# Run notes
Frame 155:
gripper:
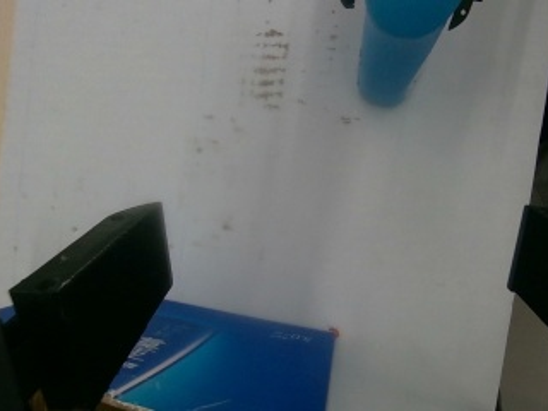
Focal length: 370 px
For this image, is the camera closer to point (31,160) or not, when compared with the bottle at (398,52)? Nope.
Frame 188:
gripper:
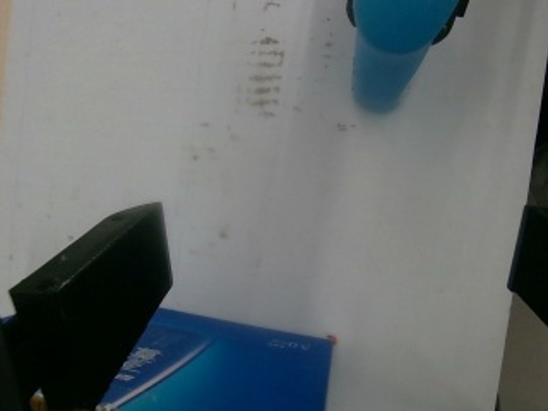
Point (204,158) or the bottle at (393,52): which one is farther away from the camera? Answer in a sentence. Seen from the camera, of point (204,158) and the bottle at (393,52) the further one is point (204,158).
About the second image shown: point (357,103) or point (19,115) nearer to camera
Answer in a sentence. In the comparison between point (357,103) and point (19,115), the closer to the camera is point (357,103).
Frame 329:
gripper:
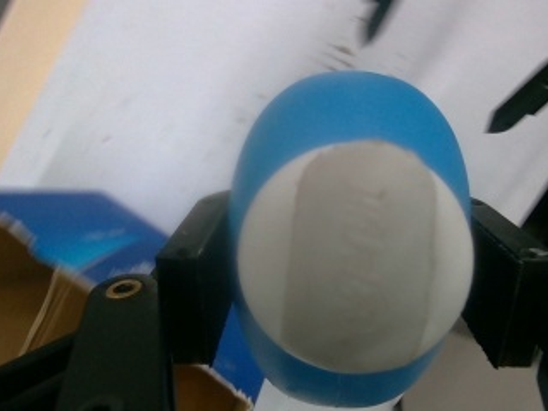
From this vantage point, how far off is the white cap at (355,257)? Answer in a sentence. The distance from the camera to the white cap at (355,257) is 0.069 meters.
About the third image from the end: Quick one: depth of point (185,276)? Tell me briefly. Looking through the camera, point (185,276) is about 0.357 meters away.
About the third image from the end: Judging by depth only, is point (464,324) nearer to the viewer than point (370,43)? Nope.
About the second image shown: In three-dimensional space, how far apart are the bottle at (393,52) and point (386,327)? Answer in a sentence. Point (386,327) lies at a distance from the bottle at (393,52) of about 0.230 meters.
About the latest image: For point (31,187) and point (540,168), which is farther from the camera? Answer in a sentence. From the camera's viewpoint, the farther of point (31,187) and point (540,168) is point (31,187).
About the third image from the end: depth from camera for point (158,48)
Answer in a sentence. From where the picture was taken, point (158,48) is about 0.360 meters away.
